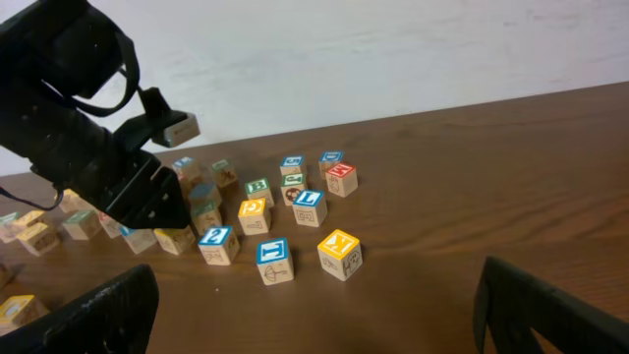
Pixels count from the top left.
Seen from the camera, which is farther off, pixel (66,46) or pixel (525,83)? Pixel (525,83).
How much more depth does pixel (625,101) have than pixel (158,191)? 0.180 m.
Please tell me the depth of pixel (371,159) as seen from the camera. 0.480 m.
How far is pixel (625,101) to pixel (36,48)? 0.737 m.
